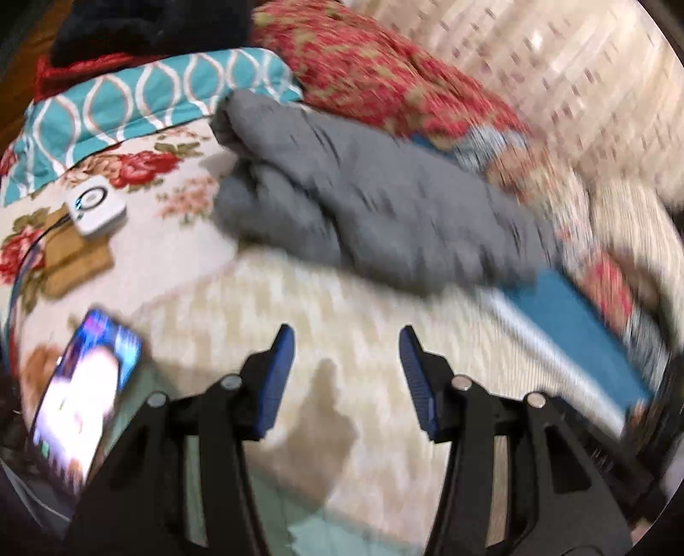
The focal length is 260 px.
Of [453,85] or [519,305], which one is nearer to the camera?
[519,305]

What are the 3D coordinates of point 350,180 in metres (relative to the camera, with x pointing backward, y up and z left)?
(-0.261, 0.093, -0.004)

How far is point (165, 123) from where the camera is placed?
0.328m

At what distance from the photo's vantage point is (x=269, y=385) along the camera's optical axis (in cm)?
7.6

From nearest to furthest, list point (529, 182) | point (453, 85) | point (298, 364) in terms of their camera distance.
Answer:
point (298, 364), point (529, 182), point (453, 85)

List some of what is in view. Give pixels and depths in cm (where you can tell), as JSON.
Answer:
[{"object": "lit phone", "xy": [86, 384]}, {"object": "beige zigzag bedspread", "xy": [264, 307], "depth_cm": 21.6}, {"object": "grey garment", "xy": [375, 205], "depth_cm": 25.7}, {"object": "teal patterned pillow", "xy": [149, 94]}]

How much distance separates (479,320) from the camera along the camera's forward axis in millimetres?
308

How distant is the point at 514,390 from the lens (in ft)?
0.851

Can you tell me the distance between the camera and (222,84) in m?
0.380

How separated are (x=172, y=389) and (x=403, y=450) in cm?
18.1

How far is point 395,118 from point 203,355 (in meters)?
0.585

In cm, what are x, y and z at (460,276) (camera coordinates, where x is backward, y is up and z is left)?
(-24.6, -0.6, -11.4)

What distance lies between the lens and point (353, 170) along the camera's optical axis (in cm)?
26.8

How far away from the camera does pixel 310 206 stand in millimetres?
250

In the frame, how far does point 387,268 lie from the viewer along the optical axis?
0.248m

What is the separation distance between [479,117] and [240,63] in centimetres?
75.9

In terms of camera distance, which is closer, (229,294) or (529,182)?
(229,294)

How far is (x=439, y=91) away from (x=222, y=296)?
2.290 feet
